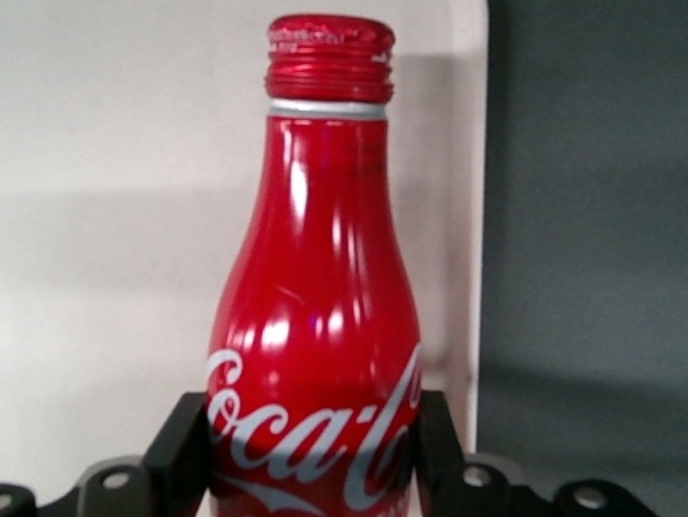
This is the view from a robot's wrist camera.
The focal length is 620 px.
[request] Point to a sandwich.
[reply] Not in this picture
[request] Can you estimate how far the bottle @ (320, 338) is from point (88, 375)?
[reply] About 12.5 cm
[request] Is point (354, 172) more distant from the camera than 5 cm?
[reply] Yes
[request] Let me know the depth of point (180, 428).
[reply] About 13.3 cm
